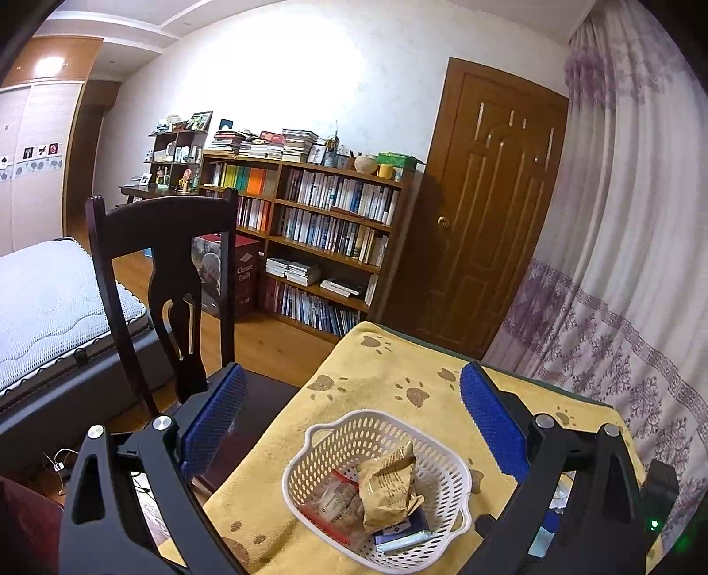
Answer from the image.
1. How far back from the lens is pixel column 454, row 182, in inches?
Close to 59.6 inches.
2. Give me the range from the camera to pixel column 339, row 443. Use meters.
About 0.269 meters.
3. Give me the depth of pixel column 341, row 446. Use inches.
About 10.7 inches.
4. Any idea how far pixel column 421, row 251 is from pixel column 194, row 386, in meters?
Best guess: 1.488 meters.
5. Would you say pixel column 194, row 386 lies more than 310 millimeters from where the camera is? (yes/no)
Yes
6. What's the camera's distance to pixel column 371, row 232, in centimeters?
About 158.9 centimeters from the camera.
